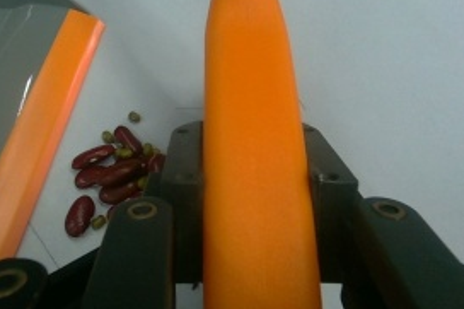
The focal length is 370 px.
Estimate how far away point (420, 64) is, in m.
0.188
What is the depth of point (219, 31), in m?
0.101
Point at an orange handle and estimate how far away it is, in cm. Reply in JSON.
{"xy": [261, 280], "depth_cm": 7.0}
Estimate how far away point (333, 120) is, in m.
0.167
